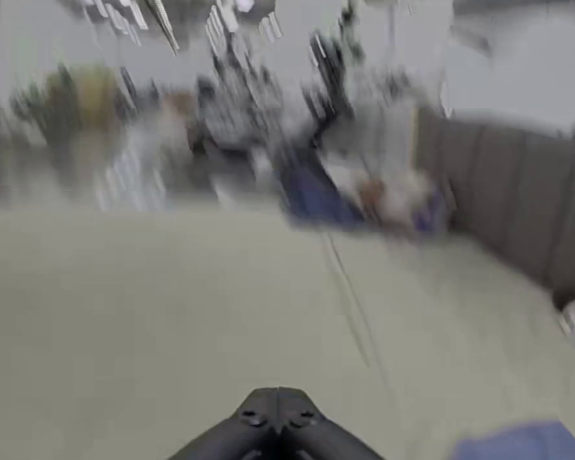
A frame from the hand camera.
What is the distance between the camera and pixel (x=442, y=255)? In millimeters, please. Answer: Maybe 943 millimeters.
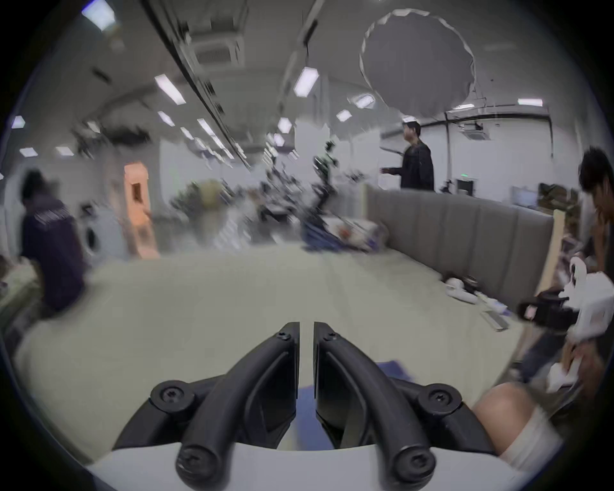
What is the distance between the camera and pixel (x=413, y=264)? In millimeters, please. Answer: Maybe 827 millimeters.
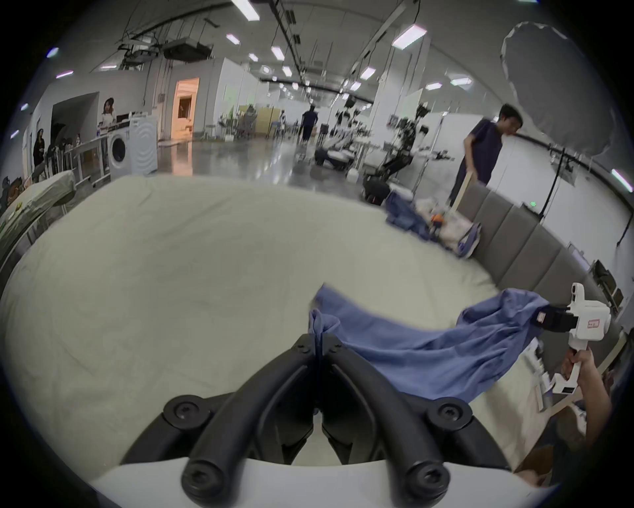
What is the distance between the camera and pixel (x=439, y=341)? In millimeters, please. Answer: Maybe 277 millimeters.
